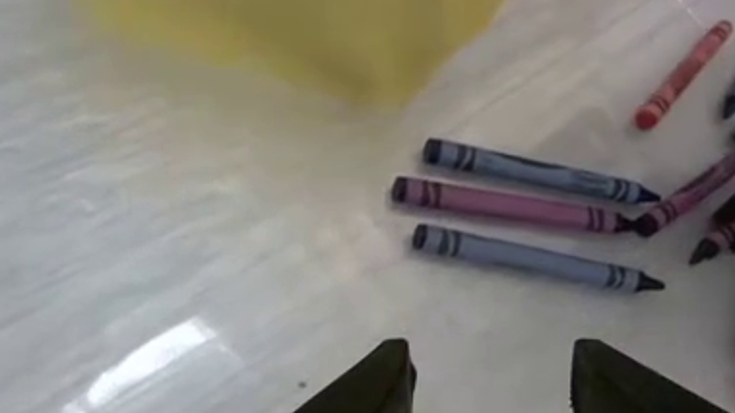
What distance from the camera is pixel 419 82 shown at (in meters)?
0.213

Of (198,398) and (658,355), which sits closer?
(198,398)

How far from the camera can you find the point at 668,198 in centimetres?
23.5

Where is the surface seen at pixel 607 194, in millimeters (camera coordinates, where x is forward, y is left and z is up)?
(224, -88, 4)

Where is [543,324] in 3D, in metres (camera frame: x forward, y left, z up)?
(0.201, -0.058, -0.039)

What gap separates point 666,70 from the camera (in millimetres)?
268

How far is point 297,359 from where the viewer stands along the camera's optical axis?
0.176 meters

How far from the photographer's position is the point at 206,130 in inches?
7.77

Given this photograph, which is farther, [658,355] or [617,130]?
[617,130]

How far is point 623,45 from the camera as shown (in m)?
0.266

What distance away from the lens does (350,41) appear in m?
0.194

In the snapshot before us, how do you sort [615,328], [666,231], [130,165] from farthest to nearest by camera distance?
[666,231], [615,328], [130,165]

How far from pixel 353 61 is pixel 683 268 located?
143 millimetres

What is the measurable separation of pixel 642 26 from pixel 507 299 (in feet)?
0.503

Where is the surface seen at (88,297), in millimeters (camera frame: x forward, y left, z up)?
(169, 72, -24)

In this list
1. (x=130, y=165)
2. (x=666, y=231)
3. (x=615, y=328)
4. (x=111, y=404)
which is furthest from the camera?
(x=666, y=231)

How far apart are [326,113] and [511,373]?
0.337ft

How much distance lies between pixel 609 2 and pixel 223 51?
171mm

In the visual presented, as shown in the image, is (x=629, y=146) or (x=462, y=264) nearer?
(x=462, y=264)

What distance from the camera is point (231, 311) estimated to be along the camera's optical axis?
17.7 cm

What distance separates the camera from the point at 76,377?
16.0 centimetres

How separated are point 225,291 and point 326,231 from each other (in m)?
0.035

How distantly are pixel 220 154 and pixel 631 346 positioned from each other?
15.0 centimetres
